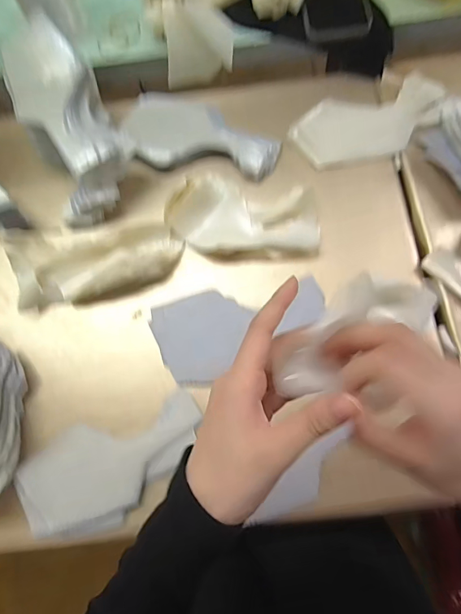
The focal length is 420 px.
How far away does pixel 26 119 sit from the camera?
448 millimetres

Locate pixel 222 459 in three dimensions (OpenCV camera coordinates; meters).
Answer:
(-0.005, 0.085, 0.232)

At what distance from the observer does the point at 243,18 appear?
0.525 metres

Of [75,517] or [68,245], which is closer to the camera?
[75,517]

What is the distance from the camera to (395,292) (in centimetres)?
42.4

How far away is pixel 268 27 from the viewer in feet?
1.725

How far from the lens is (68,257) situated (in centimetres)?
48.1

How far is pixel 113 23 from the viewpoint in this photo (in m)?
0.550

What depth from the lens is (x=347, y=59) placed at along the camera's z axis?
1.727ft

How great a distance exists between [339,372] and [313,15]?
1.977ft

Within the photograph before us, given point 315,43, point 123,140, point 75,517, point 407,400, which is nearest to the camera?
point 407,400

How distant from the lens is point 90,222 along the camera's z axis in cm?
49.8

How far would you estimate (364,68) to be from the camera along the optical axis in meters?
0.529

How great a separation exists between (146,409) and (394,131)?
0.440m

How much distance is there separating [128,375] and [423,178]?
410 millimetres

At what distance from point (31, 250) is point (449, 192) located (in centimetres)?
48.3

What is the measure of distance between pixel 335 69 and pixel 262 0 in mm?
122

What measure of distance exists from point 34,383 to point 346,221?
1.308 ft

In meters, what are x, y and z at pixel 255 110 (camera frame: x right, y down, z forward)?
(0.033, -0.266, 0.563)

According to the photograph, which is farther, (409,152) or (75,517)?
(409,152)

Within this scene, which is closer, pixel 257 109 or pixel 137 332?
pixel 137 332

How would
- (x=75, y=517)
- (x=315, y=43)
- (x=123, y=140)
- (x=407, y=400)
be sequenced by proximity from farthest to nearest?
(x=315, y=43) → (x=123, y=140) → (x=75, y=517) → (x=407, y=400)

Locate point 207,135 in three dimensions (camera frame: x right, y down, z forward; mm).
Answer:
(-28, -207, 502)
